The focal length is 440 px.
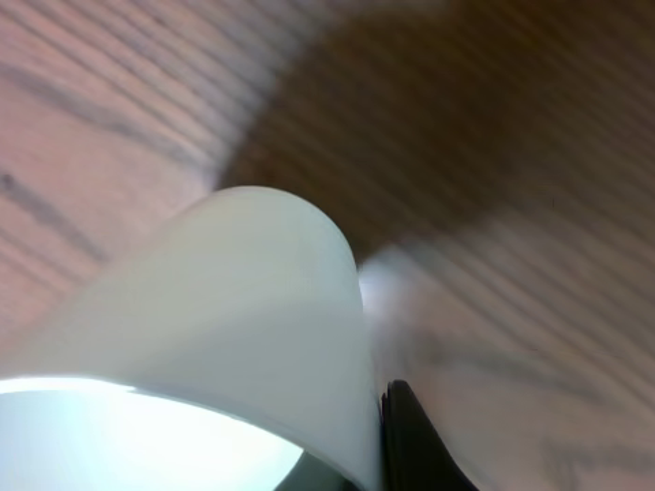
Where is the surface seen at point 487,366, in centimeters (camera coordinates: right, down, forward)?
(5.9, 4.4, 15.8)

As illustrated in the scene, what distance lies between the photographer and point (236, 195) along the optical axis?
0.448 ft

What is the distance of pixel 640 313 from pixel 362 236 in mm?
92

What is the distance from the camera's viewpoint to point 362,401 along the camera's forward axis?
0.083m

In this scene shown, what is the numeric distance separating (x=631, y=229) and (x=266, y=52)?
0.375ft

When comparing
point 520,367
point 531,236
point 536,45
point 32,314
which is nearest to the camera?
point 536,45

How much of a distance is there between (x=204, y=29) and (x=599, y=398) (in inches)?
7.02

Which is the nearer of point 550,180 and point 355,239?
point 550,180

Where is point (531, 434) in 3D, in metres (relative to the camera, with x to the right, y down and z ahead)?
(0.082, 0.076, 0.170)

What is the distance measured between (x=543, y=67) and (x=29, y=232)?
18.8 centimetres

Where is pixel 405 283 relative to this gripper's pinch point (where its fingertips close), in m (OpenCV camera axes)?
(0.019, -0.021, 0.054)

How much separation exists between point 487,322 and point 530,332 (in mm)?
15

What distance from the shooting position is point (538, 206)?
0.124 meters

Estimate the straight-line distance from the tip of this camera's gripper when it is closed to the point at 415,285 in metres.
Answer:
0.061

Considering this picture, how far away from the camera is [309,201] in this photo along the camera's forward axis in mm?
142

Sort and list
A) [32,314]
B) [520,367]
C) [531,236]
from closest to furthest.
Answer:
1. [531,236]
2. [520,367]
3. [32,314]

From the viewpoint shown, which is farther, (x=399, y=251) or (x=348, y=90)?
(x=399, y=251)

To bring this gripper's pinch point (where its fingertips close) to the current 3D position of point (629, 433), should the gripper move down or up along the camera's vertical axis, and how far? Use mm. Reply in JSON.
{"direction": "down", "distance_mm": 38}

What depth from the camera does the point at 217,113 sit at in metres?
0.135

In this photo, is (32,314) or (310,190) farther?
(32,314)

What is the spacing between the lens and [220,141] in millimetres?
139

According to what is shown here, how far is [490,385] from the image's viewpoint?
163mm

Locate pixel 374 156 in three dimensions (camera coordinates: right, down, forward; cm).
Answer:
(1.4, -2.6, 12.9)

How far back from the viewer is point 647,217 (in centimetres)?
11.7

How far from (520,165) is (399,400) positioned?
2.99 inches

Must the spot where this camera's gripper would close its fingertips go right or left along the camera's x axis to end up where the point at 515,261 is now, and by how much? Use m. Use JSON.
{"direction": "right", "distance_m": 0.051}

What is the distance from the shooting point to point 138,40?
0.425 ft
